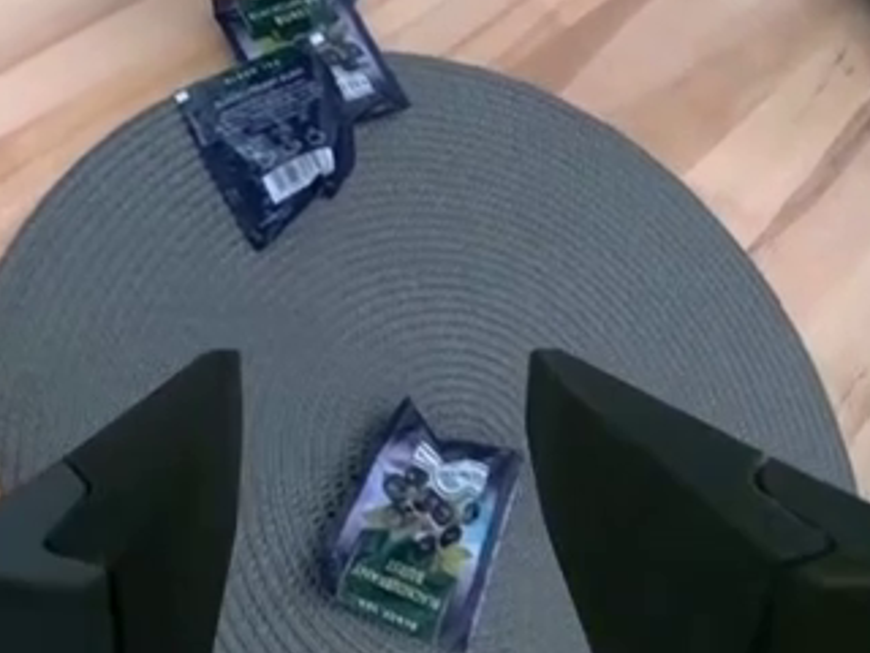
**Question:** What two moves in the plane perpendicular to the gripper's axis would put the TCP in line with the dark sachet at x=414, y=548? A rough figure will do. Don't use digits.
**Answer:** Twenty-seven millimetres to the right, then one hundred fifty-four millimetres down

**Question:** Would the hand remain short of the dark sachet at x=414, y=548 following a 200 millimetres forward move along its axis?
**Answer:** No

